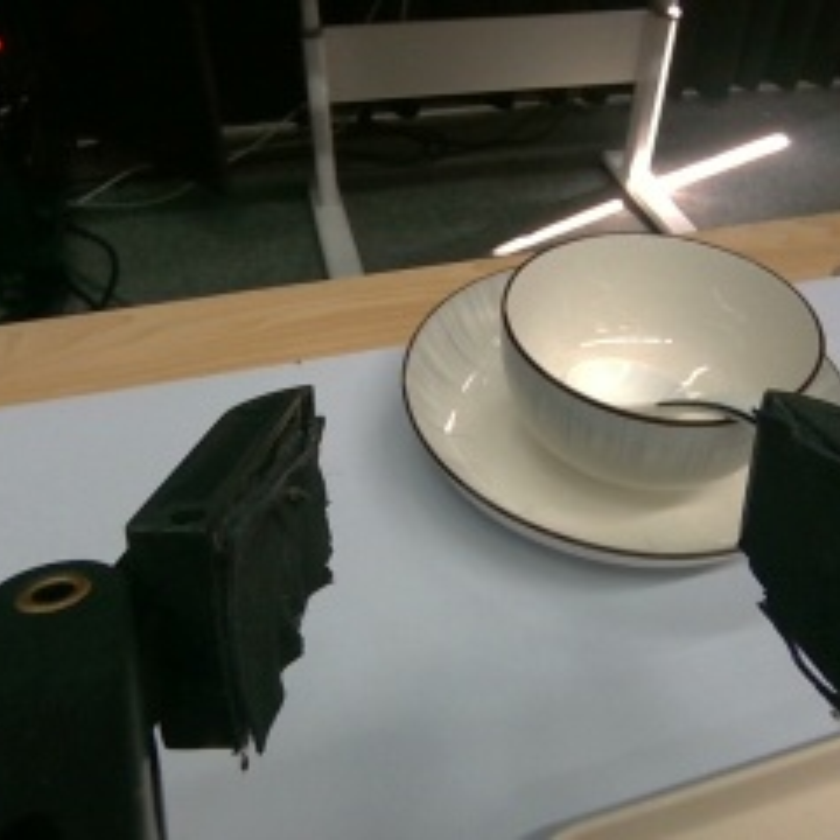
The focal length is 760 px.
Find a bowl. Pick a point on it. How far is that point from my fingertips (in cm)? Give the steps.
Where the fingertips would meet: pixel (530, 471), depth ≈ 11.4 cm
Bowl: pixel (659, 327), depth ≈ 32.0 cm
Forward = object depth - fingertip depth = 32.0 - 11.4 = 20.6 cm
Right of the fingertips ≈ 7.2 cm
Down from the fingertips ≈ -4.7 cm
Distance = sqrt(forward^2 + right^2 + down^2) = sqrt(20.6^2 + 7.2^2 + (-4.7)^2) = 22.3 cm
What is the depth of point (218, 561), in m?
0.070
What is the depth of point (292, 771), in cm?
22.2
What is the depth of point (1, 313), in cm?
138.3
